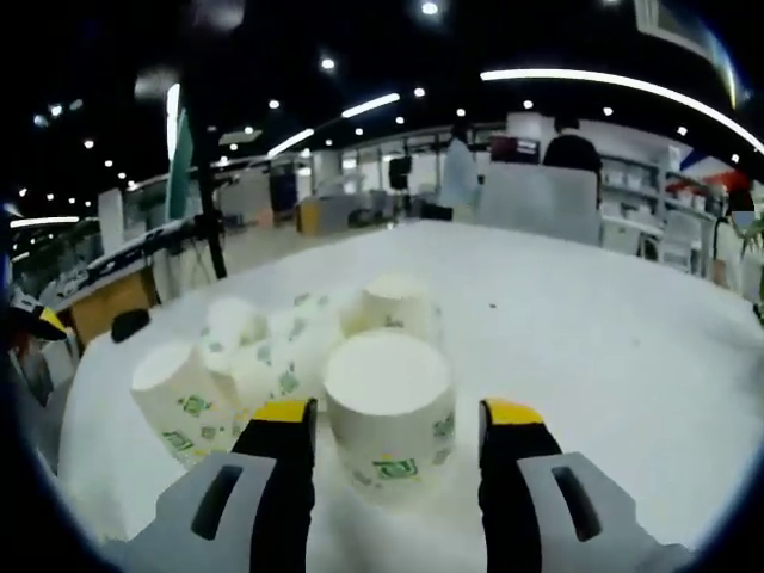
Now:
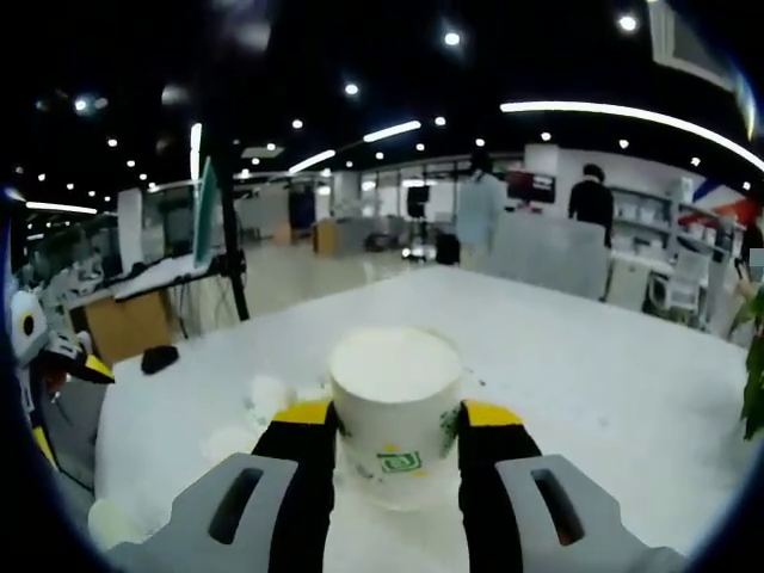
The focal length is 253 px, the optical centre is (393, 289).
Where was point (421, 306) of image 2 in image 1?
[409, 250]
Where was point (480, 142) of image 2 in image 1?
[461, 112]
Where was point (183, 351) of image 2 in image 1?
[155, 314]
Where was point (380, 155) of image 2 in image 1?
[359, 131]
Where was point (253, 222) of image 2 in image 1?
[235, 209]
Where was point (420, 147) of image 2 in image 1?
[400, 120]
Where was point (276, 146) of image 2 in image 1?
[253, 129]
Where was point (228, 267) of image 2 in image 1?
[204, 227]
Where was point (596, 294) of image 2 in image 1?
[590, 240]
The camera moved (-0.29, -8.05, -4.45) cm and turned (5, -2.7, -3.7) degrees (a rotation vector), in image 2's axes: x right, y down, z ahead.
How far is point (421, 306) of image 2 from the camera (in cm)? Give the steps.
Same point in image 1: (409, 250)
Lens distortion: small
Corrected for the turn = (409, 250) rotated by (-5, 2.7, 3.7) degrees = (423, 274)
Shift in y = 274 − 306 = -32 px
Pixels from centre = 274 − 289 = -15 px
Depth = (focal length × move down − pixels from centre × move ahead) ÷ shift = (253 × (-8.05) − (-15) × (-4.45)) ÷ (-32) = (-2036.65 − 66.75) ÷ (-32) = -2103.4 ÷ (-32) = 65.7 cm
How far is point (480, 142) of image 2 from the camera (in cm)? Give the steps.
Same point in image 1: (461, 112)
Lens distortion: too large to triangulate
Depth by eye ≈ 427.8 cm
